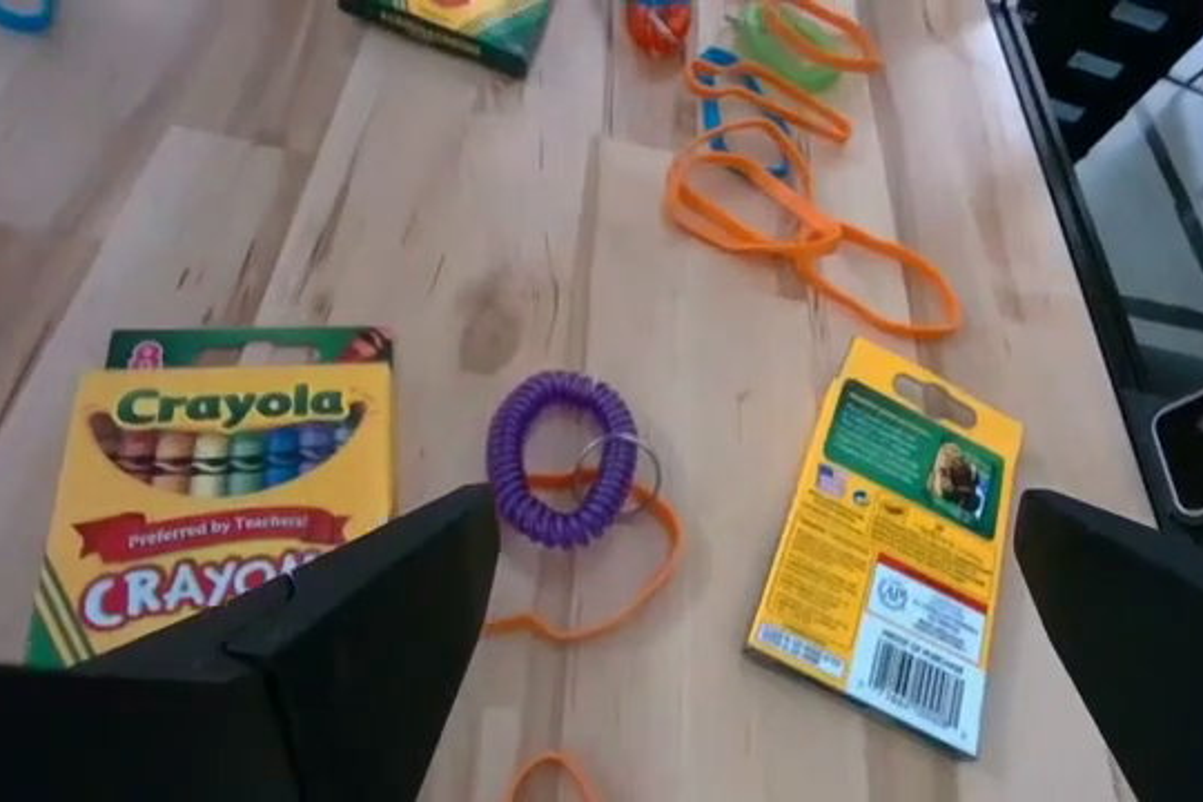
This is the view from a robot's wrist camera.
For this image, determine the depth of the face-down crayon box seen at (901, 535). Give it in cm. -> 22.7 cm
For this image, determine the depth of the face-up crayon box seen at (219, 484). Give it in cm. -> 17.6 cm
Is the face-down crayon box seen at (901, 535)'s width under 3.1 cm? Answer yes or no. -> No
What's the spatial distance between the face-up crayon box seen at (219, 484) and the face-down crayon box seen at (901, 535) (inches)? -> 7.5 in
